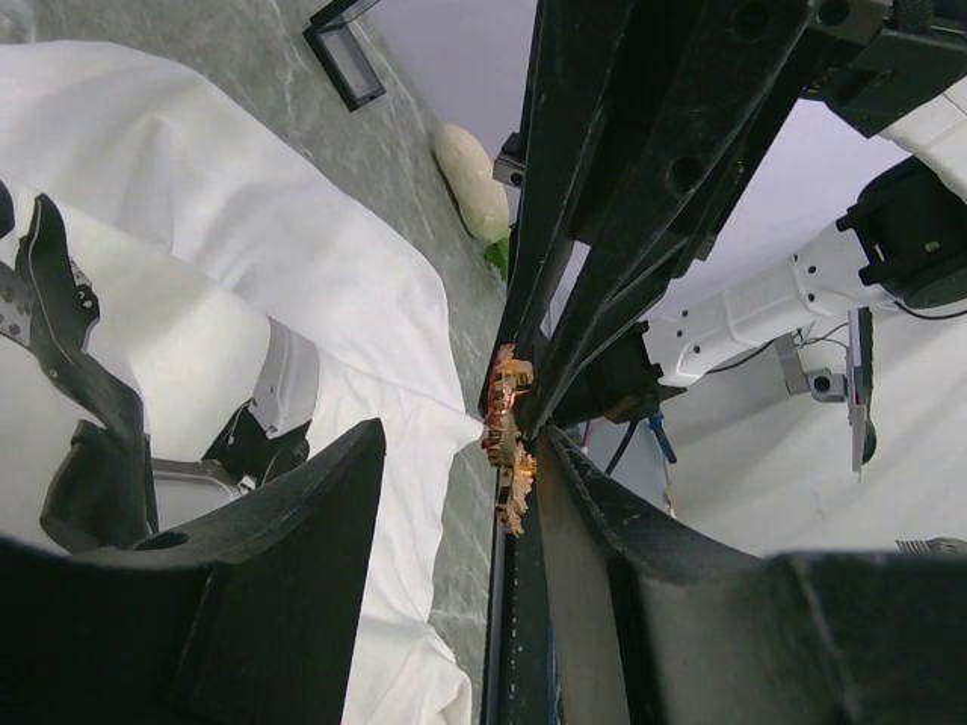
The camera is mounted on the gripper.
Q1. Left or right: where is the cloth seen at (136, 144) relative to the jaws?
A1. Left.

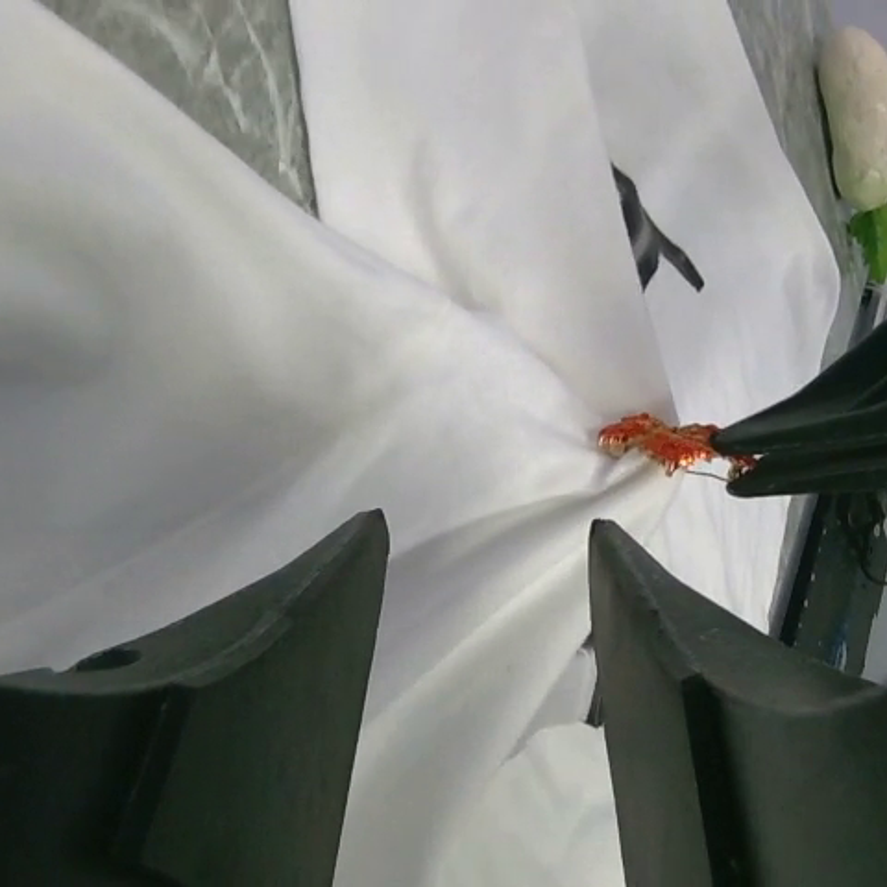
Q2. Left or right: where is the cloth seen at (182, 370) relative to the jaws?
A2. Left.

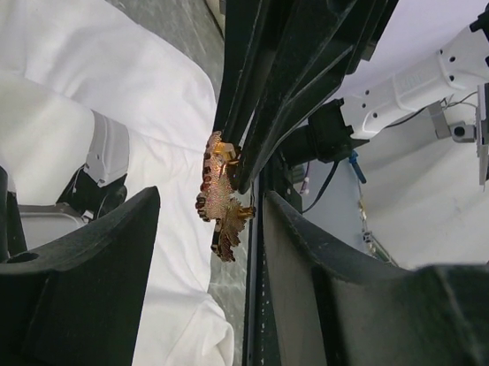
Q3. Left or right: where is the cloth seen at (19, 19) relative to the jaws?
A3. Left.

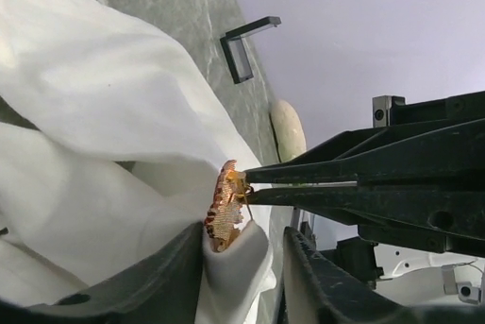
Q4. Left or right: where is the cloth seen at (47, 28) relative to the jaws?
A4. Left.

